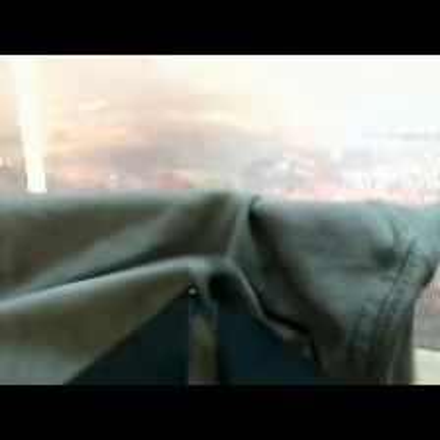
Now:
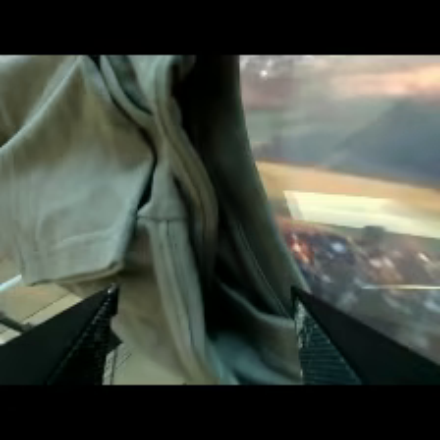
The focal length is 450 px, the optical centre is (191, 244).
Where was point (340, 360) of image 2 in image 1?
on the gripper
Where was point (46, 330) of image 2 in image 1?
on the gripper
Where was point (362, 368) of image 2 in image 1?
on the gripper
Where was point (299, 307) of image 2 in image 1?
on the gripper
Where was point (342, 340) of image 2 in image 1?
on the gripper
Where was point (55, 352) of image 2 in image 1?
on the gripper
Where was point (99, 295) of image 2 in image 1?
on the gripper
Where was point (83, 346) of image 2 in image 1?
on the gripper
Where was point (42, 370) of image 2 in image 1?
on the gripper
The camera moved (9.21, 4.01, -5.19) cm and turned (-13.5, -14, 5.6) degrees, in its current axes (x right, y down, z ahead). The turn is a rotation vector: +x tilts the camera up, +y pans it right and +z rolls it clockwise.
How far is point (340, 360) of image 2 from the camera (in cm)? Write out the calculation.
Same point in image 1: it moves with the camera, so can't triangulate
Depth by eye ≈ 12.0 cm
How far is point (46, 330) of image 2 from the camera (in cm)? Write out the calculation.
Same point in image 1: it moves with the camera, so can't triangulate
Depth by eye ≈ 12.6 cm
